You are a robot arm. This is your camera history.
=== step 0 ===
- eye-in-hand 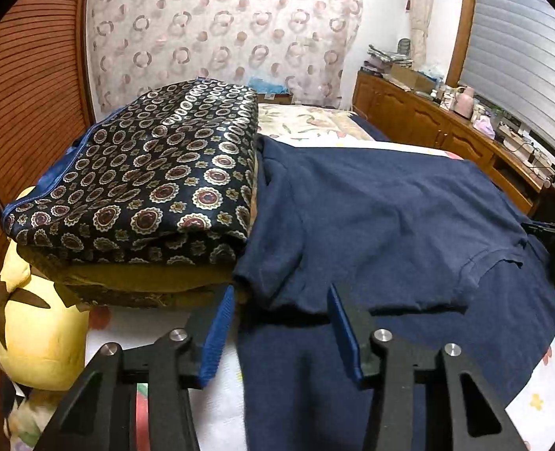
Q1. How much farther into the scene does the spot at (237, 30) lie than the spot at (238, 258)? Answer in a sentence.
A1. Depth-wise, the spot at (237, 30) exceeds the spot at (238, 258) by 130.2 cm.

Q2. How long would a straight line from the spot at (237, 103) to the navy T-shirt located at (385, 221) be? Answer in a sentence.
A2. distance from the spot at (237, 103) to the navy T-shirt located at (385, 221) is roughly 20.4 cm

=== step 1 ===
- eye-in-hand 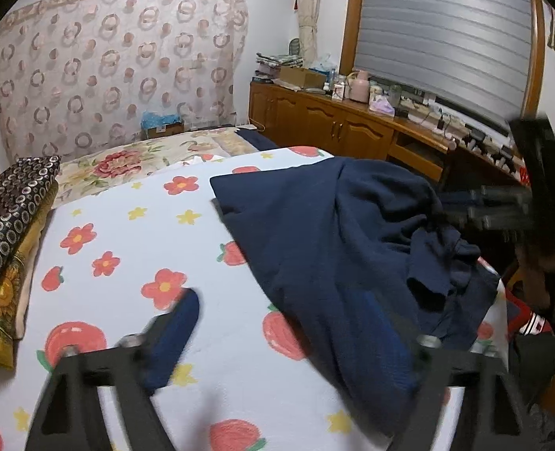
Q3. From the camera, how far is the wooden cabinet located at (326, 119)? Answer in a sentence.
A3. As far as I can tell, the wooden cabinet located at (326, 119) is 149.0 cm from the camera.

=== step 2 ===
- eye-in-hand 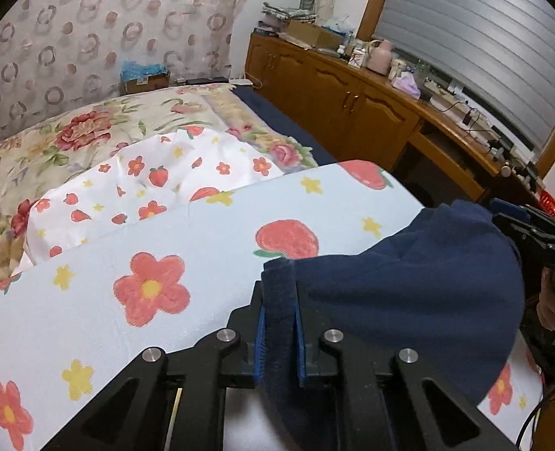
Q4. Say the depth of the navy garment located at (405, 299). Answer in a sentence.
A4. The camera is separated from the navy garment located at (405, 299) by 12.5 cm.

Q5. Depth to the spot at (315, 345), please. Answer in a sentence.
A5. From where the picture was taken, the spot at (315, 345) is about 7.4 cm away.

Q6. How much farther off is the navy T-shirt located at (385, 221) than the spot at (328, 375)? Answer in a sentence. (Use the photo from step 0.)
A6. Taking the spot at (328, 375) as the reference, the navy T-shirt located at (385, 221) is farther away by 11.1 cm.

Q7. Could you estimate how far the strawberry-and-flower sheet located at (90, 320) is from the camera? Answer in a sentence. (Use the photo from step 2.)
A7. The image puts the strawberry-and-flower sheet located at (90, 320) at a depth of 11.3 cm.

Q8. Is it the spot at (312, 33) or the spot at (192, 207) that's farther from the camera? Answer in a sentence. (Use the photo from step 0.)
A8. Of the spot at (312, 33) and the spot at (192, 207), the one sitting further away is the spot at (312, 33).

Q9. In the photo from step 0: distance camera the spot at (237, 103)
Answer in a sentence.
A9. Looking through the camera, the spot at (237, 103) is about 24.9 cm away.

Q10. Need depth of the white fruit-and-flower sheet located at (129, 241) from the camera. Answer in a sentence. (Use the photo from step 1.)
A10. The range from the camera to the white fruit-and-flower sheet located at (129, 241) is 23.2 cm.

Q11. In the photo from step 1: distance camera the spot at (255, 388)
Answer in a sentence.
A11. The image puts the spot at (255, 388) at a depth of 14.0 cm.

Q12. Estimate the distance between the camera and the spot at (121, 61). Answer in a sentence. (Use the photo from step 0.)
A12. Relative to the camera, the spot at (121, 61) sits at a depth of 128.3 cm.

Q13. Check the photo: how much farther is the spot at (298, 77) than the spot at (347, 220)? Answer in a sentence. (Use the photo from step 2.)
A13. The range offset of the spot at (298, 77) beyond the spot at (347, 220) is 116.0 cm.

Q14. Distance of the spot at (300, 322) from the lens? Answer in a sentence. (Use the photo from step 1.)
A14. The distance from the camera to the spot at (300, 322) is 17.1 cm.

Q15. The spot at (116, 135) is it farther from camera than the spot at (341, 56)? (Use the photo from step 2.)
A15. No

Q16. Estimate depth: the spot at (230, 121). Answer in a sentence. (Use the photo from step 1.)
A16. From the lens, the spot at (230, 121) is about 210.0 cm away.

